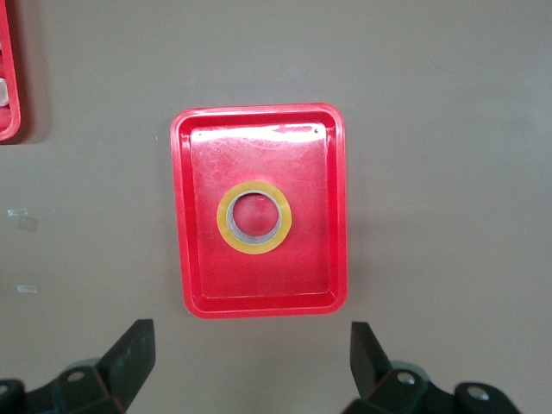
(1) Would placing the plain red tray @ x=288, y=147 require less free space than placing the tape?
(1) yes
(2) no
Solution: (2) no
(2) Is it a mistake to try to cover the tape with a cloth cut exactly to the outline of the plain red tray @ x=288, y=147?
(1) no
(2) yes
Solution: (1) no
